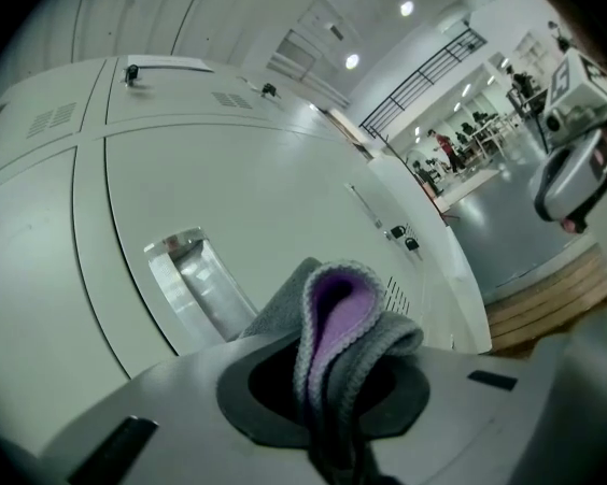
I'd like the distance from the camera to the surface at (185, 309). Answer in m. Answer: 0.081 m
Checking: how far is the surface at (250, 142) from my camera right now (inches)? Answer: 7.7 in
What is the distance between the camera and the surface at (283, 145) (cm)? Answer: 23.8 cm
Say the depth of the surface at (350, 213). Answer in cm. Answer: 24.4 cm
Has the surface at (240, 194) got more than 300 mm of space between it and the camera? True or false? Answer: False
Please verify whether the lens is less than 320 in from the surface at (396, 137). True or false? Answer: True
